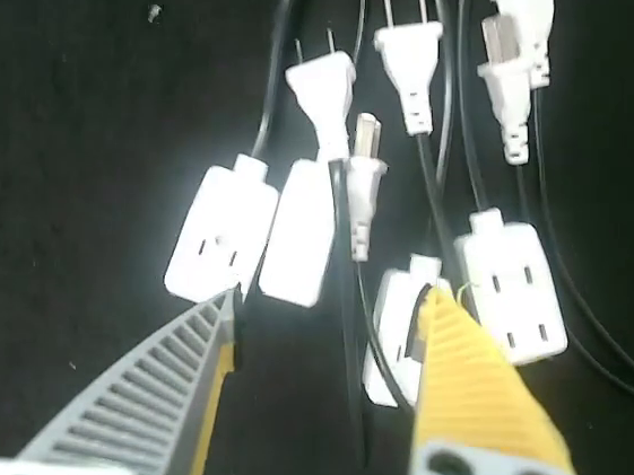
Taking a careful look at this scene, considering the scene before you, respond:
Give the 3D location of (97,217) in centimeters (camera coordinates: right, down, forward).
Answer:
(-9.2, -0.9, 21.2)

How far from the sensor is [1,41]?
0.21 m

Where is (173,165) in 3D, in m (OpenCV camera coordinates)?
(-0.059, -0.030, 0.210)

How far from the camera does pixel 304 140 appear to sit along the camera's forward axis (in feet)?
0.68

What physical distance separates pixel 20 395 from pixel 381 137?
186 millimetres

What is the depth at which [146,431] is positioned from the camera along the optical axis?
0.09m

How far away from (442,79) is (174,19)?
4.31 inches

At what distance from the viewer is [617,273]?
0.689 ft

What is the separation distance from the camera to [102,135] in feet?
0.69

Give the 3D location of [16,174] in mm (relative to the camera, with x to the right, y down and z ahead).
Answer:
(-126, -27, 210)

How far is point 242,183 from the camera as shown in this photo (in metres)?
0.20

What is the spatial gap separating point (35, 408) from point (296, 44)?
0.616 feet

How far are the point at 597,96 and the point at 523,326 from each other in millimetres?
94

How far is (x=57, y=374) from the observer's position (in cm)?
21.4

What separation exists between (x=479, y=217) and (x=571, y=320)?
5.8 centimetres

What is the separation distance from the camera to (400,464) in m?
0.22

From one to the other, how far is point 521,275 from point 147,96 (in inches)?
6.38

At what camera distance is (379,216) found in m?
0.21
